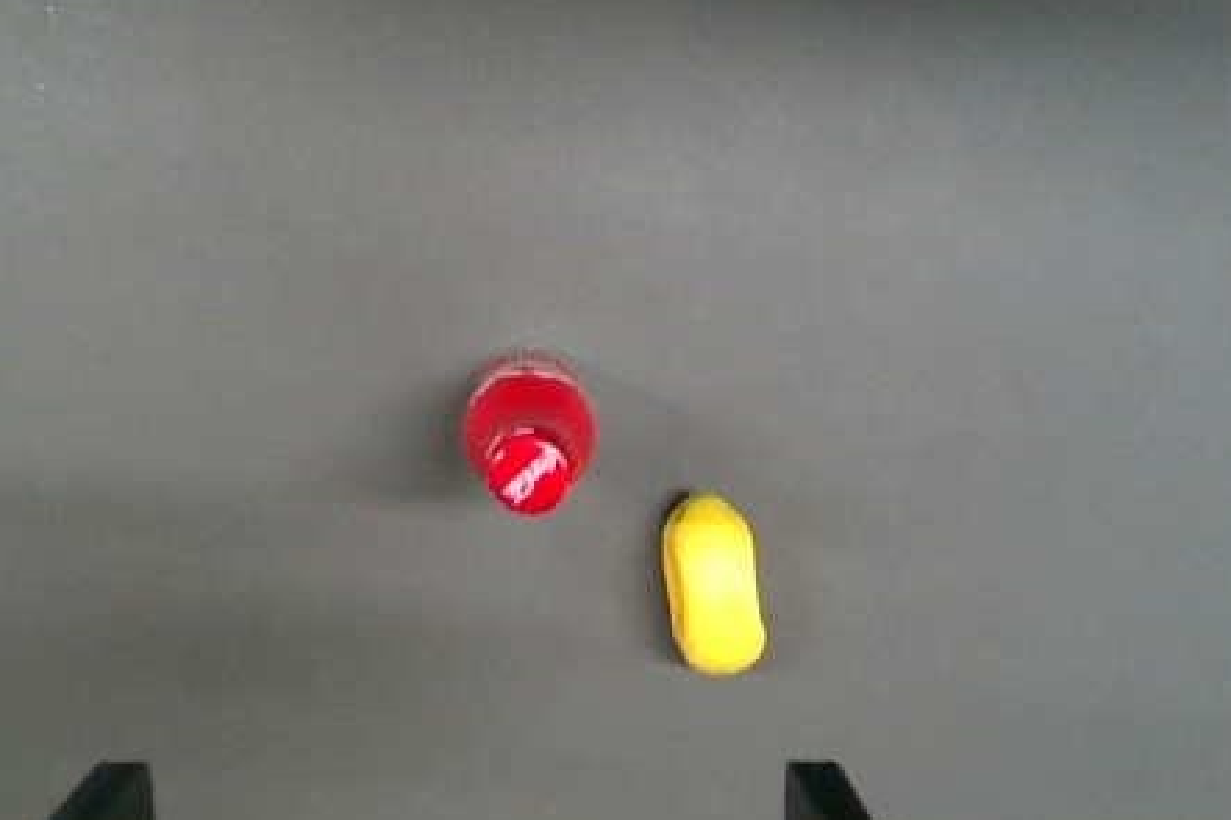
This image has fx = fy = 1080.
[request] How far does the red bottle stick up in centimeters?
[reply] 18.4 cm.
